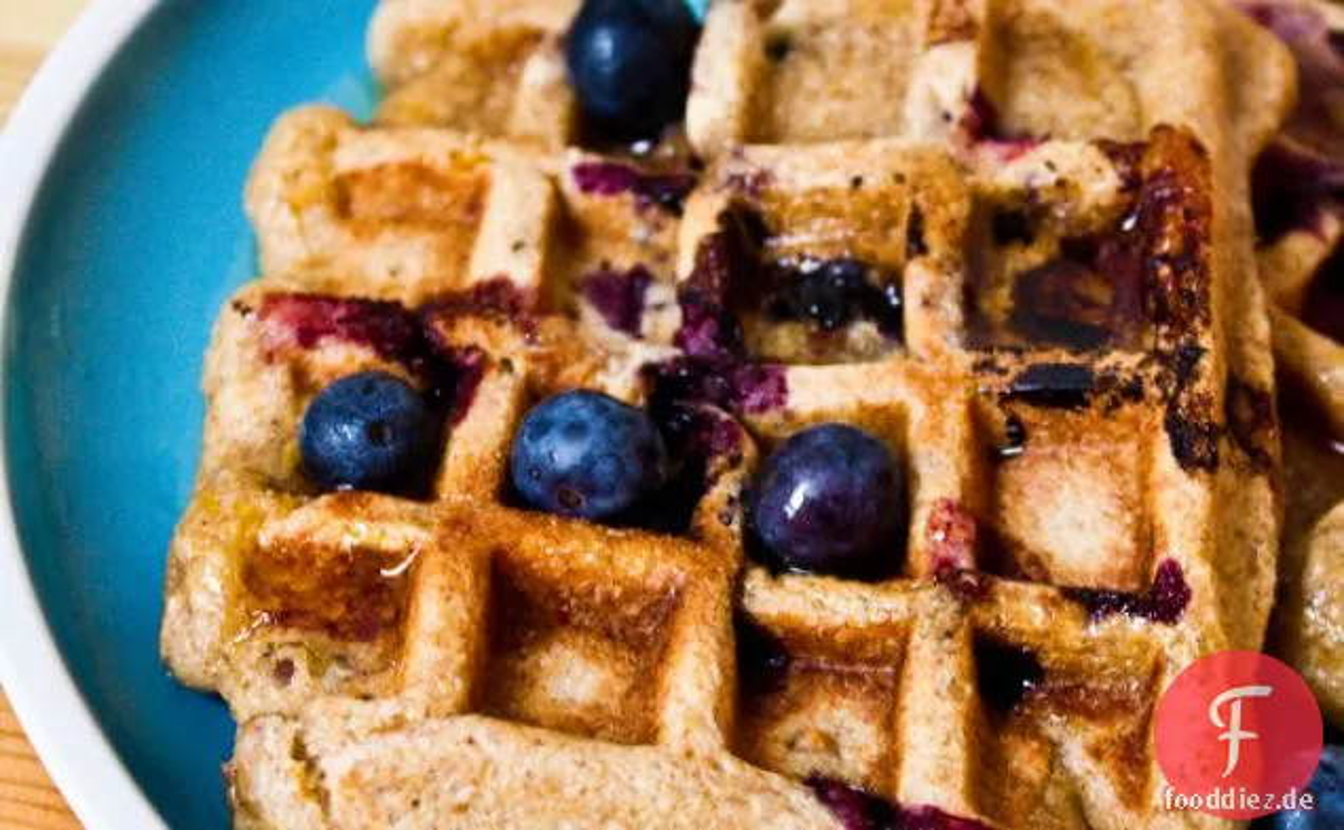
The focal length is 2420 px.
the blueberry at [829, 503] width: 1.5 centimeters
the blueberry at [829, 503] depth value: 23.4 centimeters
